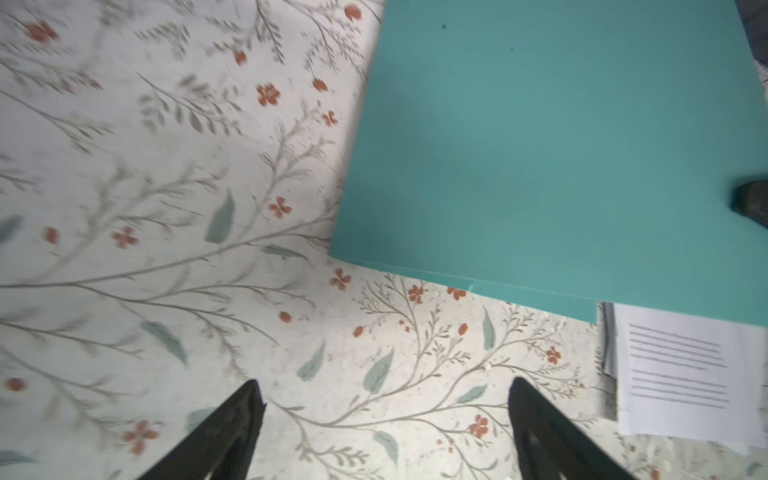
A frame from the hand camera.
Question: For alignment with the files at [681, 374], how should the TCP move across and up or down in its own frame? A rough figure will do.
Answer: 30 cm right; 14 cm down

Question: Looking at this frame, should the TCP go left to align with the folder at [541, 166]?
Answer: no

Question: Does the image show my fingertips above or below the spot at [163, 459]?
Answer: above

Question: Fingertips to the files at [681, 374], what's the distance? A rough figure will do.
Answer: ~35 cm

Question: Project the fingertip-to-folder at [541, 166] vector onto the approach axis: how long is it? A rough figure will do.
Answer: ~12 cm

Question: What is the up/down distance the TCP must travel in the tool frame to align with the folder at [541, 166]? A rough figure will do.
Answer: 5 cm up

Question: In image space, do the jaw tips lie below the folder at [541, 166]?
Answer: yes

